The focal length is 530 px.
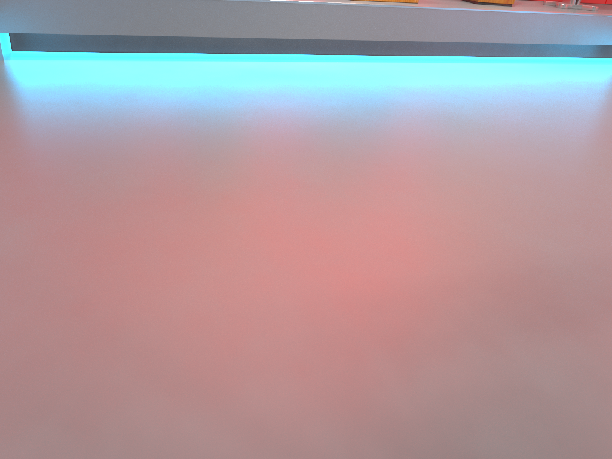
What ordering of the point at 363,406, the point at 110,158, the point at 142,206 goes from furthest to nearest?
the point at 110,158
the point at 142,206
the point at 363,406

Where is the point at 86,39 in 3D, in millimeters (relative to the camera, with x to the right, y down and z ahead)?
(-929, -803, 2243)

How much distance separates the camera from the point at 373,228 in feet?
3.19

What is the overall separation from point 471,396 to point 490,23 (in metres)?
2.39

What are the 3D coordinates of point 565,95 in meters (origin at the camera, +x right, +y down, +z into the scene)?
(1.03, -0.53, 2.10)

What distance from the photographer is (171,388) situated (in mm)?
593

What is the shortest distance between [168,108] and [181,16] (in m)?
0.74

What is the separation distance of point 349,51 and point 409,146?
4.52 feet

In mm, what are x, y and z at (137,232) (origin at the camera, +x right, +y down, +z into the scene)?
(-288, 5, 903)

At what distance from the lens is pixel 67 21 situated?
202 cm

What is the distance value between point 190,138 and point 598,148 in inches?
44.7

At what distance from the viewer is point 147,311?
713 mm

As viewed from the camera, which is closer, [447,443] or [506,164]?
[447,443]

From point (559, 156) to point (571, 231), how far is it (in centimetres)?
48

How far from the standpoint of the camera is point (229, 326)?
696mm

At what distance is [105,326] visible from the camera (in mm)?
680

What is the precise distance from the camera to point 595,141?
1.56 m

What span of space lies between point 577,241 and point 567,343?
0.34m

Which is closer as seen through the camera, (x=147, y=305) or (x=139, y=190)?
(x=147, y=305)

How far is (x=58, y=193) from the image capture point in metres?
1.02

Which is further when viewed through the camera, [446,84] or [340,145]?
[446,84]

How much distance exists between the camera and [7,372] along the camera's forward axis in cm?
60

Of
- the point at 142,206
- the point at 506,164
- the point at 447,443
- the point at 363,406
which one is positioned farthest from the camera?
the point at 506,164
